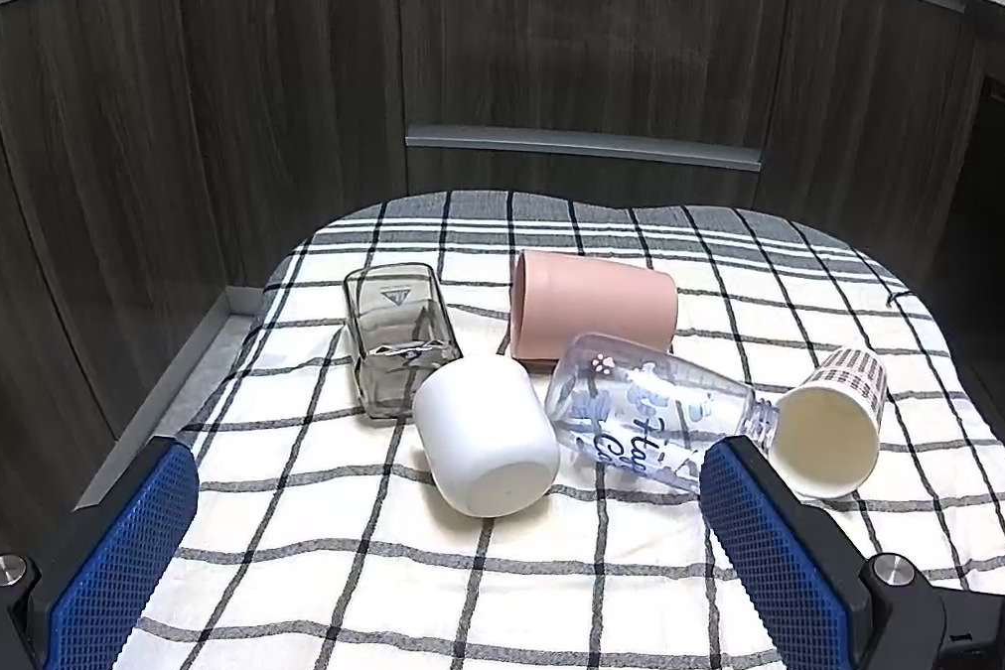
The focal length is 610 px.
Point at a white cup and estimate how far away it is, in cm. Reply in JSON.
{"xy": [485, 438], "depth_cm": 27.9}
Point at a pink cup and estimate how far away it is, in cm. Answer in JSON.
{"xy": [590, 309], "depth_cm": 37.7}
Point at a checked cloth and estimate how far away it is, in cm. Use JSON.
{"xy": [456, 636], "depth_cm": 24.2}
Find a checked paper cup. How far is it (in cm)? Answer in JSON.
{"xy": [834, 424], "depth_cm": 28.1}
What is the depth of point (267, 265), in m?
1.16
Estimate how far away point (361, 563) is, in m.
0.28
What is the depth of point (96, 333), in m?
0.78
